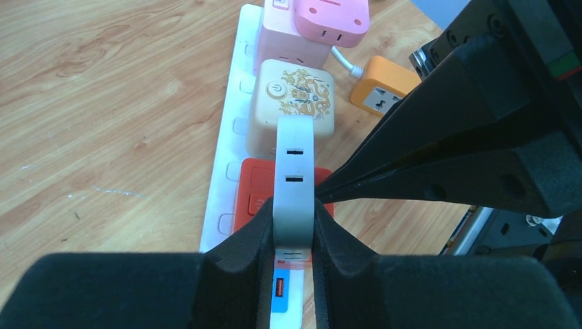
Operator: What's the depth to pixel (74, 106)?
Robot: Around 25.2 cm.
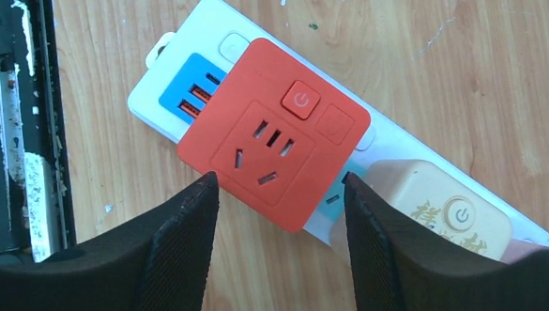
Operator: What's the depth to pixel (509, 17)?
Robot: Around 26.8 cm.
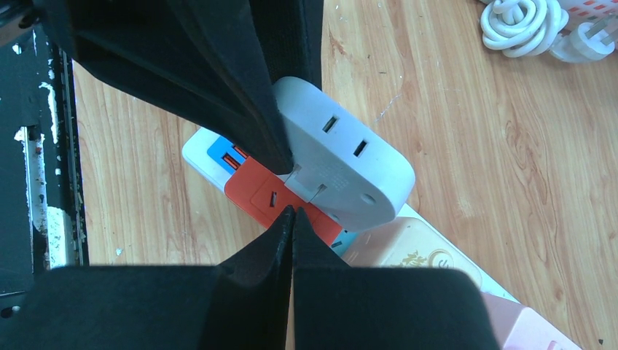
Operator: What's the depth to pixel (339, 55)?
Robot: Around 26.7 cm.
